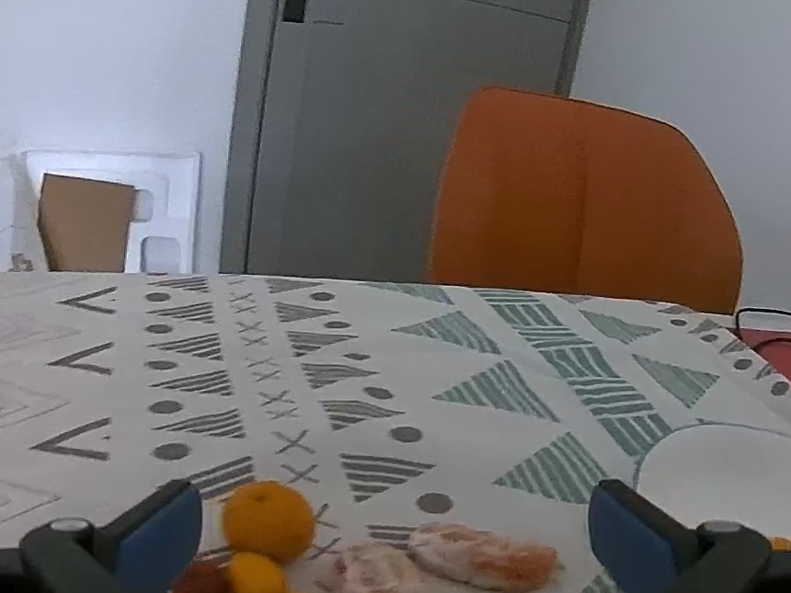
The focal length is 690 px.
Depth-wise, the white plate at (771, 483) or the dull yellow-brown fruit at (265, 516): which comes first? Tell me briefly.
Looks like the dull yellow-brown fruit.

